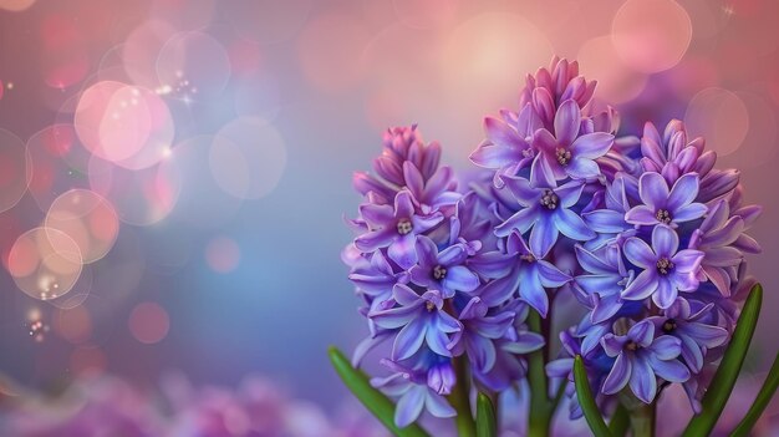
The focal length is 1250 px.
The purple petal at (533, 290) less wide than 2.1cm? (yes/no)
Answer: yes
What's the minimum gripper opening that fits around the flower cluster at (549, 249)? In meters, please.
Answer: 0.154m
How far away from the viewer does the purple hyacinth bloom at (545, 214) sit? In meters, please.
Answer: 0.480m
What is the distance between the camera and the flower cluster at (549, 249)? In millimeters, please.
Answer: 476mm
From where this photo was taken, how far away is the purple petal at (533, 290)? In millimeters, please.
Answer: 480mm
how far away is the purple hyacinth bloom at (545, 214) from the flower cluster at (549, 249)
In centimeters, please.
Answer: 1.4cm
